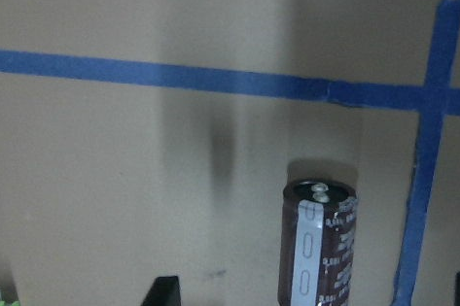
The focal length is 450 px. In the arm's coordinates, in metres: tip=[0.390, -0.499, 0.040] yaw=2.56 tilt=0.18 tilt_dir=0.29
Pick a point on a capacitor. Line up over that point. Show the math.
Capacitor: pixel (319, 250)
Spot straight below the gripper: (314, 268)
Error right in the picture ≈ 0.001 m
Error up in the picture ≈ 0.008 m
Picture right, in the arm's axes = (cos(yaw), sin(yaw)) = (cos(2.56), sin(2.56)) = (-0.836, 0.549)
Picture up, in the arm's axes = (-sin(yaw), cos(yaw)) = (-0.549, -0.836)
Move = error right × picture right + error up × picture up = 0.001 × (-0.836, 0.549) + 0.008 × (-0.549, -0.836) = (-0.005, -0.006) m
New position = tip + move = (0.390, -0.499) + (-0.005, -0.006) = (0.385, -0.505) m
Distance to move = √((-0.005)² + (-0.006)²) = 0.008 m
Lined up to begin with (within 0.02 m)? 0.008 < 0.02, so yes
